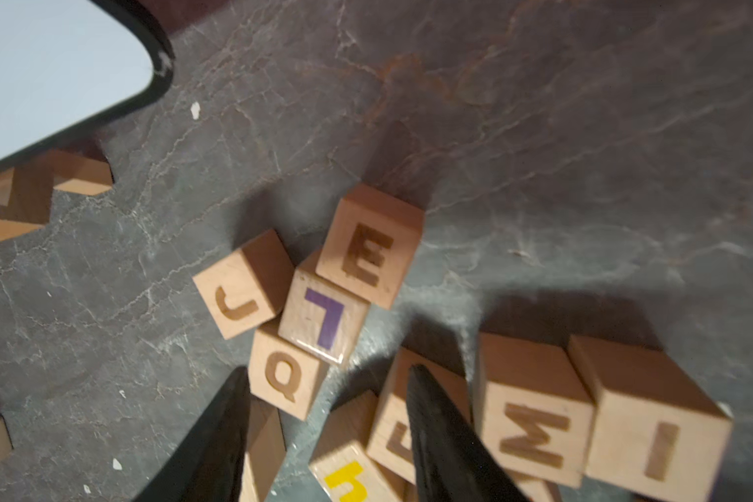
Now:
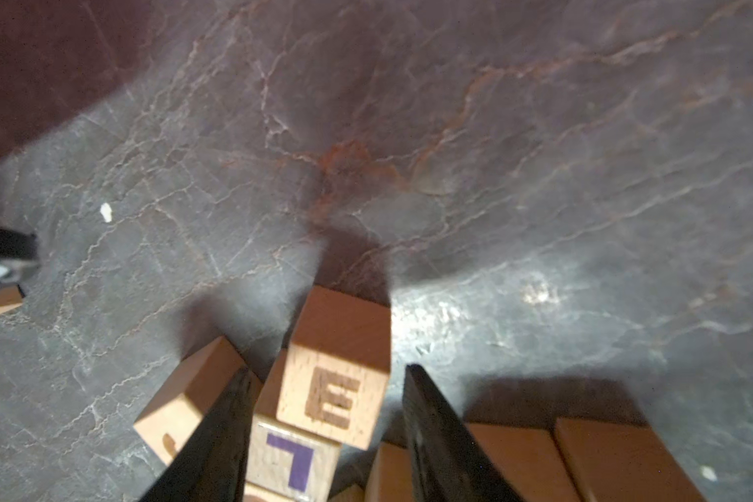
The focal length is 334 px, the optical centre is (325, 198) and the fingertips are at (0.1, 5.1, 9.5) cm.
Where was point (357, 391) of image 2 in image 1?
[390, 248]
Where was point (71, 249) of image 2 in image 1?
[160, 142]
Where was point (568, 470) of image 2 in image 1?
[582, 381]
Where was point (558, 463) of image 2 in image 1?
[571, 373]
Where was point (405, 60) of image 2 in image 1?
out of view
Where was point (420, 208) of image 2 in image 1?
[461, 116]
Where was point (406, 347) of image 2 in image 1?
[433, 251]
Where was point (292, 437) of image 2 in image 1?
[327, 292]
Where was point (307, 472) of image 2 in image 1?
[335, 329]
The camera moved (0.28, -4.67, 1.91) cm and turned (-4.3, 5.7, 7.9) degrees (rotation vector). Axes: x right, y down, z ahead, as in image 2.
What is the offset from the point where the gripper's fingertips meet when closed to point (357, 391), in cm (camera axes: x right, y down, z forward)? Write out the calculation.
In image 1: (390, 248)
Lens distortion: small
With the camera's turn undone = (390, 248) rotated by (4.3, -5.7, -7.9) degrees = (360, 215)
Parallax in y = 215 - 391 = -176 px
Pixels from centre = 215 - 198 = 17 px
Depth = (focal length * move down - pixels from centre * move ahead) / parallax = (334 * (-4.67) - 17 * 1.91) / (-176) = (-1559.78 - 32.47) / (-176) = -1592.25 / (-176) = 9.0 cm
Right of the camera ~ 0.9 cm
Down from the camera ~ 4.9 cm
Offset = (right, down, depth) - fingertips = (0.9, 4.9, 9.0) - (0.1, 5.1, 9.5) = (0.8, -0.2, -0.5) cm
If I closed now, would that point be between the fingertips? yes
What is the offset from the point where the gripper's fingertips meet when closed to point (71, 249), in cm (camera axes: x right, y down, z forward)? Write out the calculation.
In image 1: (160, 142)
Lens distortion: small
With the camera's turn undone = (160, 142) rotated by (4.3, -5.7, -7.9) degrees = (105, 139)
Parallax in y = 139 - 249 = -110 px
Pixels from centre = 139 - 198 = -59 px
Depth = (focal length * move down - pixels from centre * move ahead) / parallax = (334 * (-4.67) - (-59) * 1.91) / (-110) = (-1559.78 - (-112.69)) / (-110) = -1447.09 / (-110) = 13.2 cm
Right of the camera = (x - centre x) * depth / focal length = (71 - 325) * 13.2 / 334 = -10.0 cm
Down from the camera = (y - centre y) * depth / focal length = (249 - 198) * 13.2 / 334 = 2.0 cm
Offset = (right, down, depth) - fingertips = (-10.0, 2.0, 13.2) - (0.1, 5.1, 9.5) = (-10.1, -3.1, 3.7) cm
If I closed now, would that point be between the fingertips? no
